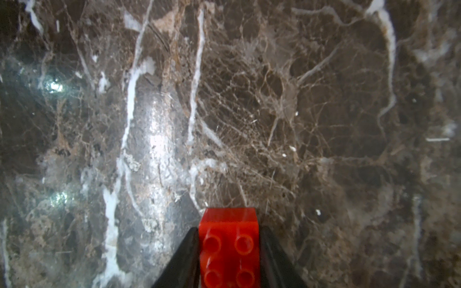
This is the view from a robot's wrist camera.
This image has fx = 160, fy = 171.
Is the fingertip distance to the red brick near x=229, y=246 shorter than 0.9 in?
yes
